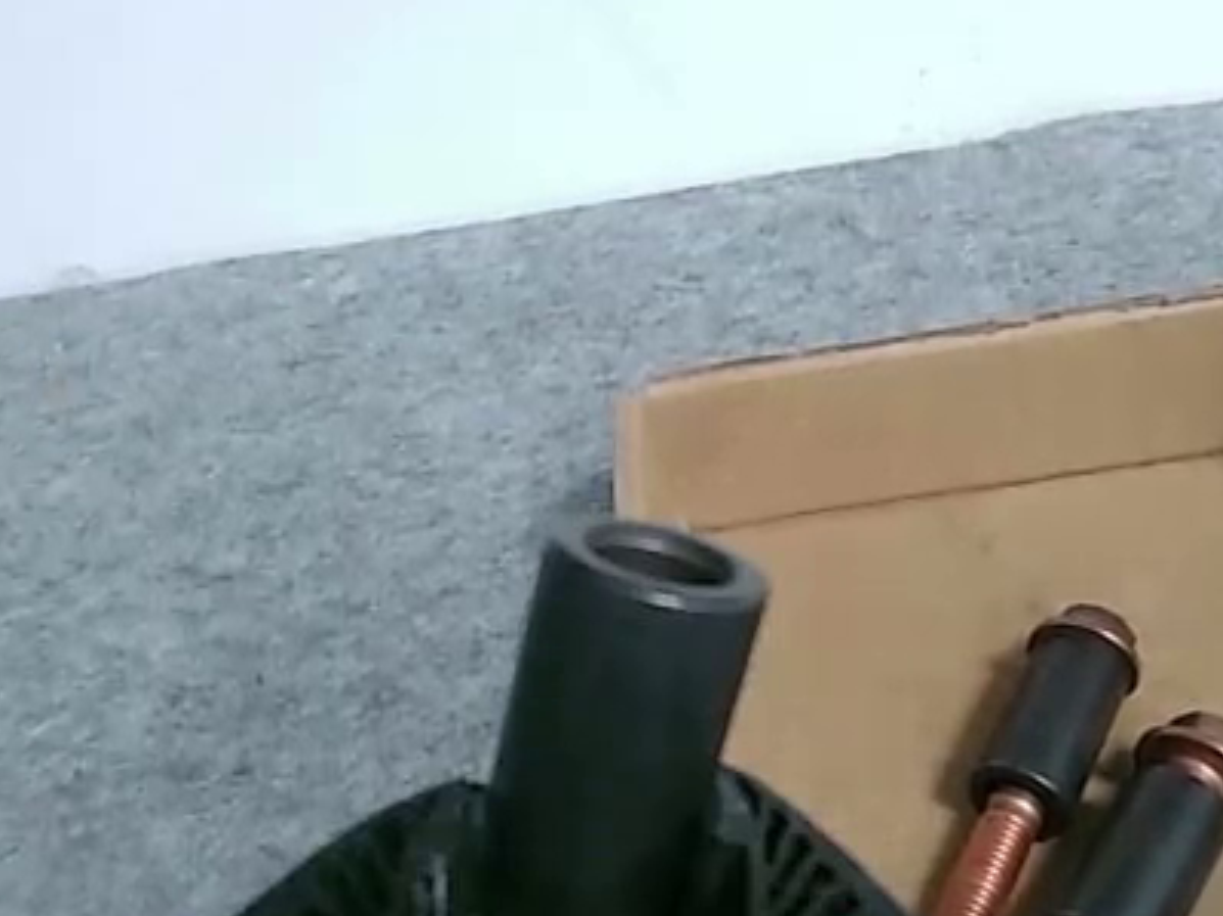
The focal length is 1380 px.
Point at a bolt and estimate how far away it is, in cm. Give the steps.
Position in the image: (1080, 672)
Edges: (981, 762), (1075, 806)
Span in pixels = sqrt((1075 - 981)**2 + (806 - 762)**2) = 104 px
Physical span ~ 1.7 cm
Depth = focal length * physical span / span in pixels = 1380 * 1.7 / 104 = 22.6 cm
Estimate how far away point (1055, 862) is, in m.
0.236
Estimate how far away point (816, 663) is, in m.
0.281
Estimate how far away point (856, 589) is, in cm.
29.5
